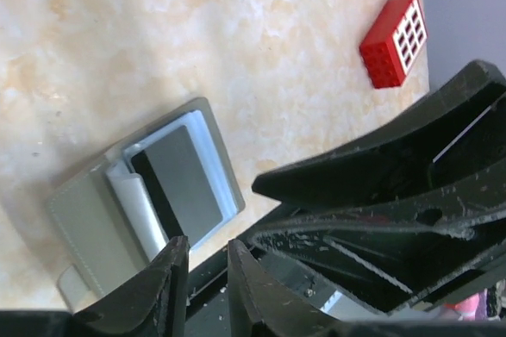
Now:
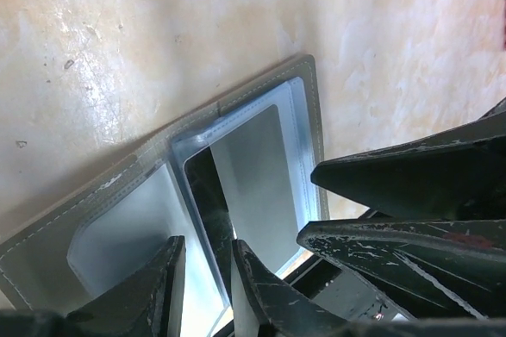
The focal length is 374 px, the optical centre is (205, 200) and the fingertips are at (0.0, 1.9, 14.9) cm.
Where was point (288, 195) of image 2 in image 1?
[202, 186]
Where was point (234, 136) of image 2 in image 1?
[160, 144]
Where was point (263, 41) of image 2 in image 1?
[171, 94]
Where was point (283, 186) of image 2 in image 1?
[201, 178]
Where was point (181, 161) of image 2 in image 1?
[128, 159]
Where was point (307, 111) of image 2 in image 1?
[209, 131]
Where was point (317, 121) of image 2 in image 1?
[219, 140]
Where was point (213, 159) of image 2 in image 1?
[148, 159]
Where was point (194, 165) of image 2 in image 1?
[136, 161]
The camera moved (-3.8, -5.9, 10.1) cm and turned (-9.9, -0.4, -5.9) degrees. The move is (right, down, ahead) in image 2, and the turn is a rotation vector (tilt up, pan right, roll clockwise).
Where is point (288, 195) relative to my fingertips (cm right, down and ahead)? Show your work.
In image 1: (202, 186)
Lens distortion: small
Without the rotation = (202, 186) rotated by (9.9, 0.4, 5.9) degrees = (209, 120)
Disparity in x = 209 - 288 = -79 px
Pixels from centre = 209 - 205 = 4 px
Depth = (focal length * move right - pixels from centre * move ahead) / disparity = (374 * (-3.8) - 4 * 10.1) / (-79) = (-1421.2 - 40.4) / (-79) = -1461.6 / (-79) = 18.5 cm
Right of the camera = (x - centre x) * depth / focal length = (288 - 205) * 18.5 / 374 = 4.1 cm
Down from the camera = (y - centre y) * depth / focal length = (195 - 200) * 18.5 / 374 = -0.2 cm
From the fingertips = (right, down, depth) - fingertips = (4.1, -0.2, 18.5) - (0.0, 1.9, 14.9) = (4.1, -2.1, 3.6) cm
Between the fingers? no
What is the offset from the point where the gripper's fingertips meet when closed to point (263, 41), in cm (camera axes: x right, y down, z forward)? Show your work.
In image 1: (171, 94)
Lens distortion: small
Without the rotation = (171, 94) rotated by (9.9, 0.4, 5.9) degrees = (187, 17)
Disparity in x = 187 - 263 = -76 px
Pixels from centre = 187 - 205 = -18 px
Depth = (focal length * move right - pixels from centre * move ahead) / disparity = (374 * (-3.8) - (-18) * 10.1) / (-76) = (-1421.2 - (-181.8)) / (-76) = -1239.4 / (-76) = 16.3 cm
Right of the camera = (x - centre x) * depth / focal length = (263 - 205) * 16.3 / 374 = 2.5 cm
Down from the camera = (y - centre y) * depth / focal length = (41 - 200) * 16.3 / 374 = -6.9 cm
From the fingertips = (right, down, depth) - fingertips = (2.5, -6.9, 16.3) - (0.0, 1.9, 14.9) = (2.5, -8.8, 1.4) cm
Between the fingers? no
